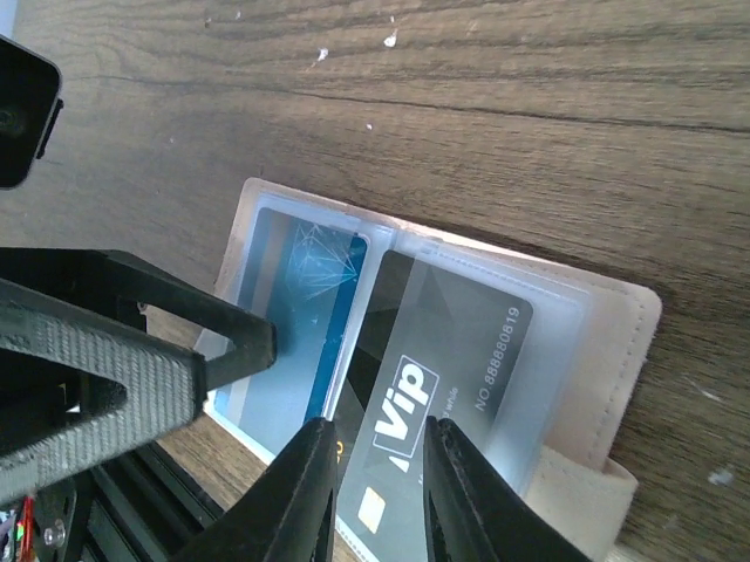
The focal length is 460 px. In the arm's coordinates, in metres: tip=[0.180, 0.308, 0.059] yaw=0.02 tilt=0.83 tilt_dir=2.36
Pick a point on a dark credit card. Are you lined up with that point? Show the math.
Dark credit card: at (441, 334)
Where the gripper would land if it went straight down: (458, 422)
Offset right in the image ≈ -0.005 m
Offset up in the image ≈ 0.024 m
Image right, in the arm's axes = (cos(yaw), sin(yaw)) = (cos(0.02), sin(0.02)) = (1.000, 0.020)
Image up, in the arm's axes = (-sin(yaw), cos(yaw)) = (-0.020, 1.000)
Move = offset right × image right + offset up × image up = -0.005 × (1.000, 0.020) + 0.024 × (-0.020, 1.000) = (-0.005, 0.024) m
Goal = tip + move = (0.180, 0.308) + (-0.005, 0.024) = (0.175, 0.332) m
Length of the move = √((-0.005)² + 0.024²) = 0.025 m
Lined up (within 0.02 m)? 0.025 ≥ 0.02, so no
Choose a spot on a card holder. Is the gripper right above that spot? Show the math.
Card holder: at (564, 363)
Where the gripper would land if it went straight down: (458, 422)
Offset right in the image ≈ 0.027 m
Offset up in the image ≈ 0.016 m
Image right, in the arm's axes = (cos(yaw), sin(yaw)) = (cos(0.02), sin(0.02)) = (1.000, 0.020)
Image up, in the arm's axes = (-sin(yaw), cos(yaw)) = (-0.020, 1.000)
Move = offset right × image right + offset up × image up = 0.027 × (1.000, 0.020) + 0.016 × (-0.020, 1.000) = (0.027, 0.017) m
Goal = tip + move = (0.180, 0.308) + (0.027, 0.017) = (0.207, 0.325) m
Length of the move = √(0.027² + 0.017²) = 0.032 m
Lined up (within 0.02 m)? 0.032 ≥ 0.02, so no
